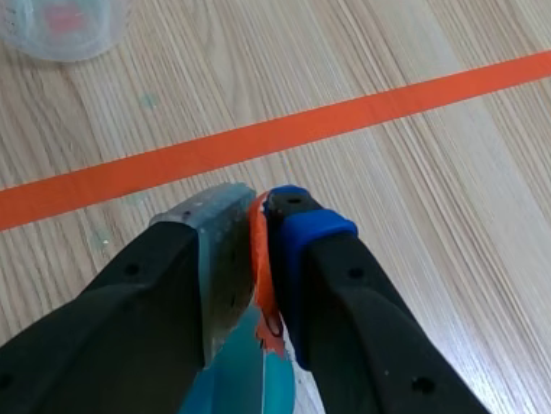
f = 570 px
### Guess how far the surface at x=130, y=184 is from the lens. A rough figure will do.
about 30cm

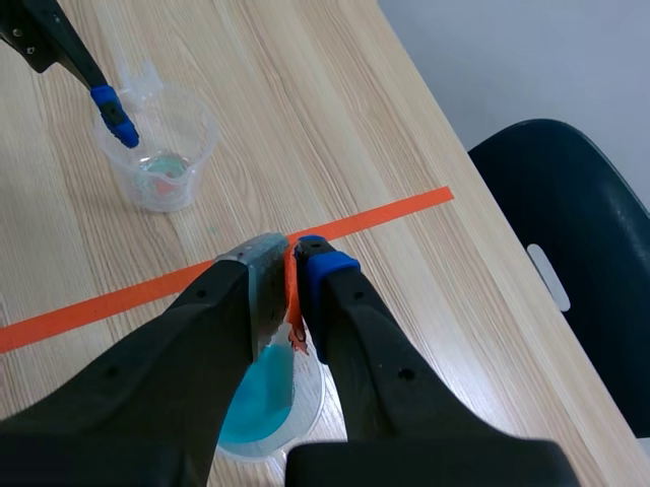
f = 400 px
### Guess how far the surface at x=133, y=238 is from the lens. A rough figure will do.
about 37cm

